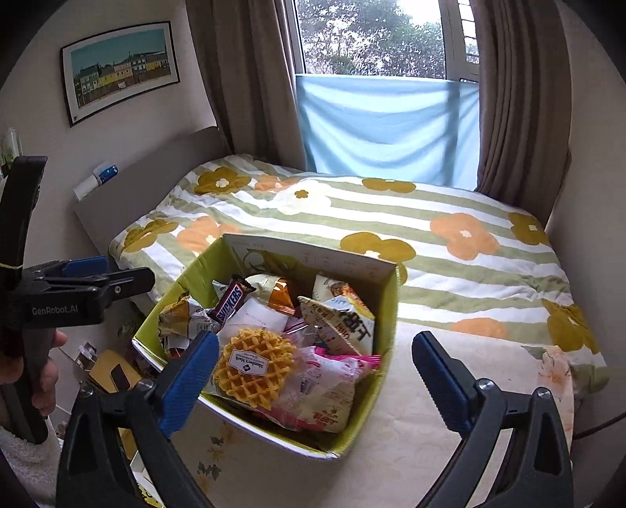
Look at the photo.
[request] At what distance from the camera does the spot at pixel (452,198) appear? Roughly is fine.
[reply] 0.94 meters
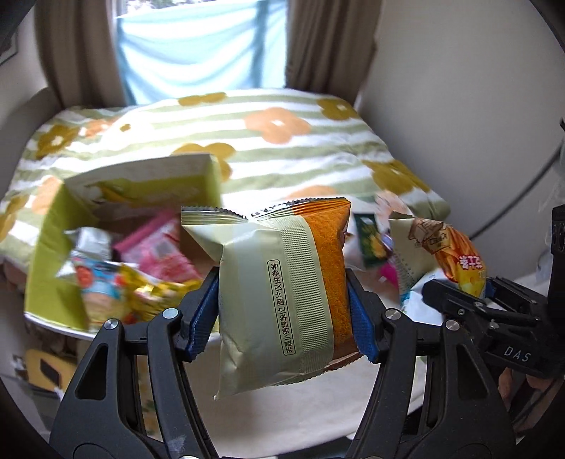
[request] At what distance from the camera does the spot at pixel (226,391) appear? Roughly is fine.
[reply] 0.08 meters
